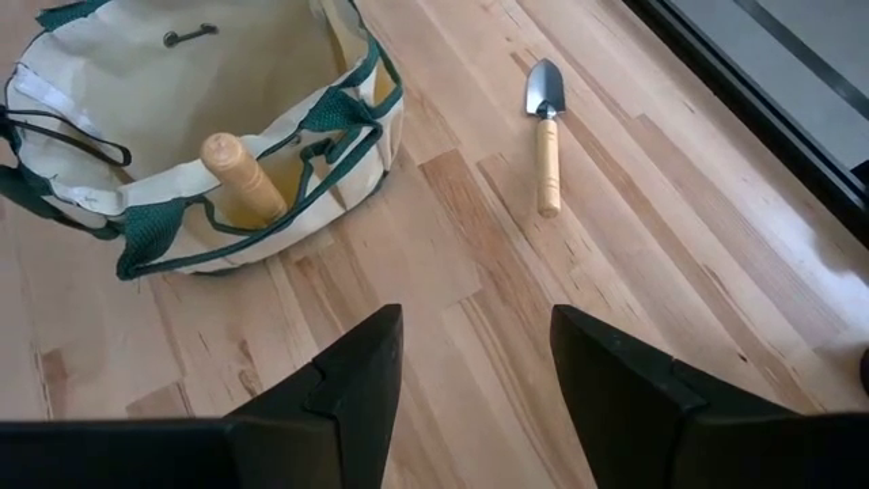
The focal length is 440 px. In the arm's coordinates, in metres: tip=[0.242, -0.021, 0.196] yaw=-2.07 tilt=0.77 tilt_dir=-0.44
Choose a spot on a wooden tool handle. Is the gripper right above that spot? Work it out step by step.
Wooden tool handle: at (227, 160)
Where the gripper would land: (474, 391)
Offset right in the picture: about -0.096 m
Offset up in the picture: about 0.069 m
Picture right, in the arm's axes = (cos(yaw), sin(yaw)) = (cos(-2.07), sin(-2.07)) = (-0.479, -0.878)
Picture up, in the arm's axes = (-sin(yaw), cos(yaw)) = (0.878, -0.479)
Move = offset right * picture right + offset up * picture up = -0.096 * (-0.479, -0.878) + 0.069 * (0.878, -0.479) = (0.107, 0.051) m
New position = tip + move = (0.242, -0.021) + (0.107, 0.051) = (0.349, 0.030) m
Length of the move = sqrt(0.107^2 + 0.051^2) = 0.119 m
Lined up (within 0.02 m)? 0.119 >= 0.02, so no
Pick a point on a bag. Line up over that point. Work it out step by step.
Bag: at (145, 74)
Where the gripper would land: (474, 391)
Offset right in the picture: about -0.204 m
Offset up in the picture: about 0.179 m
Picture right, in the arm's axes = (cos(yaw), sin(yaw)) = (cos(-2.07), sin(-2.07)) = (-0.479, -0.878)
Picture up, in the arm's axes = (-sin(yaw), cos(yaw)) = (0.878, -0.479)
Move = offset right * picture right + offset up * picture up = -0.204 * (-0.479, -0.878) + 0.179 * (0.878, -0.479) = (0.255, 0.093) m
New position = tip + move = (0.242, -0.021) + (0.255, 0.093) = (0.497, 0.072) m
Length of the move = sqrt(0.255^2 + 0.093^2) = 0.271 m
Lined up before the move (within 0.02 m)? 0.271 >= 0.02, so no
